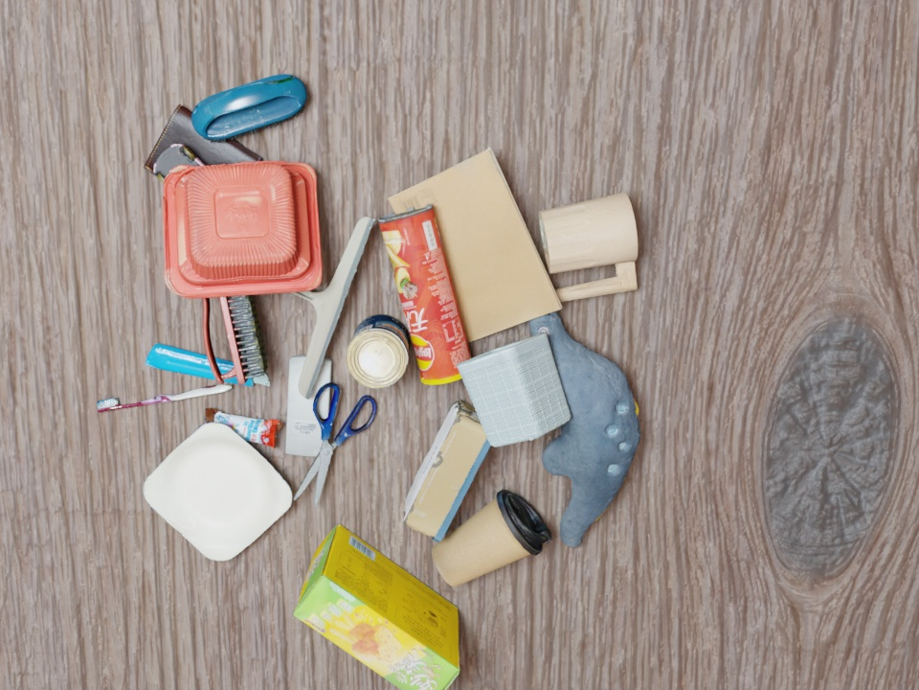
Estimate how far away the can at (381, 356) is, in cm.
108.9
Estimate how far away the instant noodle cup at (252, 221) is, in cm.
102.6
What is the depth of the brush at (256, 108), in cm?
105.4
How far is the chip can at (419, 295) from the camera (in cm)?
108.3
